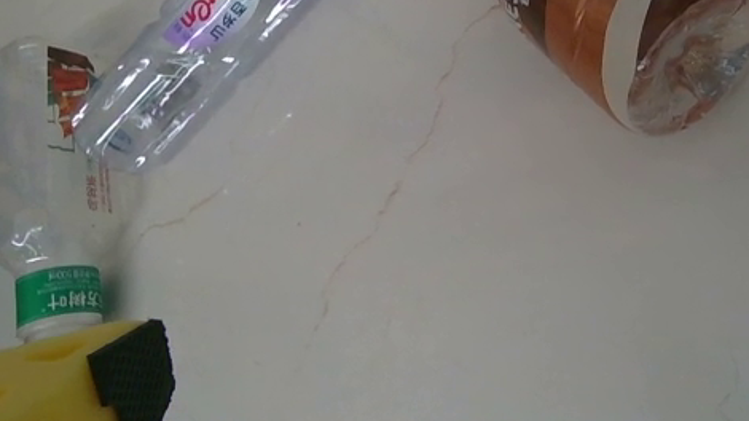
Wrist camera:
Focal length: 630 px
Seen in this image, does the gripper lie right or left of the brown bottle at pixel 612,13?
left
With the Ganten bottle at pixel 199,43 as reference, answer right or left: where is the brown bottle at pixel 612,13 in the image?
right
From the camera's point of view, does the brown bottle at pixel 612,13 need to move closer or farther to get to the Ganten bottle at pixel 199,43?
farther
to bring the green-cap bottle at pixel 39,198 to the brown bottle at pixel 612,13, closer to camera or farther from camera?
closer
